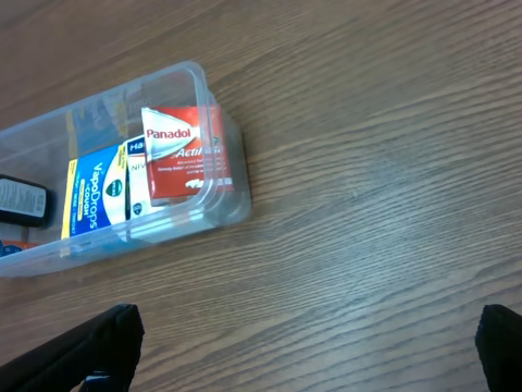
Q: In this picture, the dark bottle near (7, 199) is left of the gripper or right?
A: left
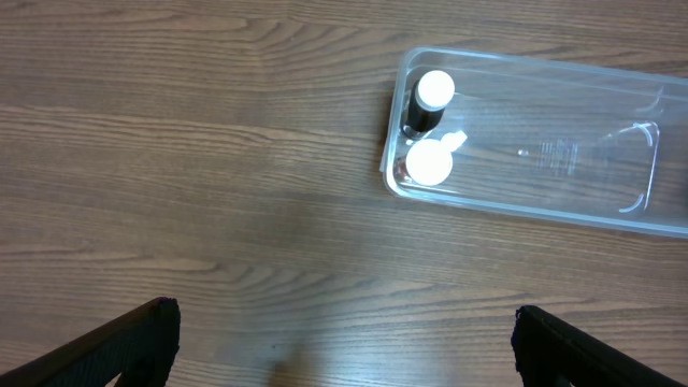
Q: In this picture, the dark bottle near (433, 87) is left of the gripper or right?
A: right
